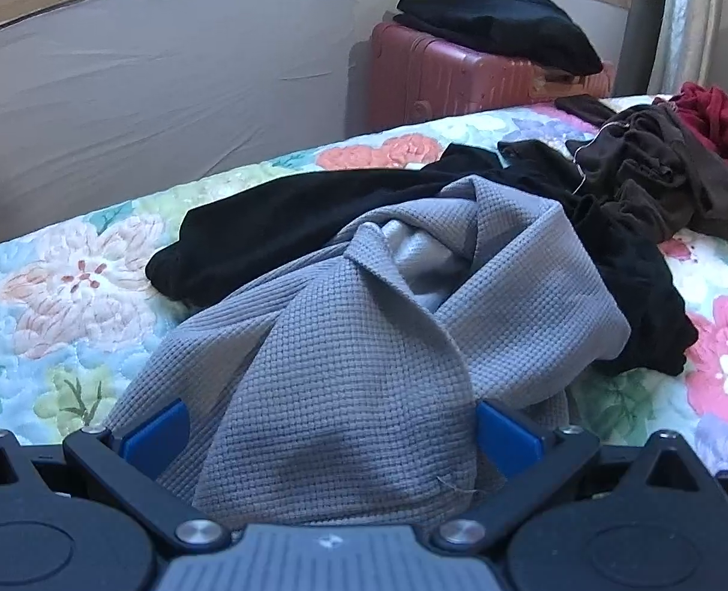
Given the point at (297,441) and the point at (123,503), return the one closer to the camera.
the point at (123,503)
Need to know if the point at (186,11) is further from the camera than the point at (345,112).
no
Which is closest to the camera between the point at (435,455) and the point at (460,146)?
the point at (435,455)
How far away from the viewer does the point at (633,113) sit?
42.7 cm
Estimate, in the real 3D scene, the distance from the point at (633,113) to the point at (345,112).
52.5 cm
Give the 3D distance separating the point at (186,11) and the point at (297,441).
65.1 cm
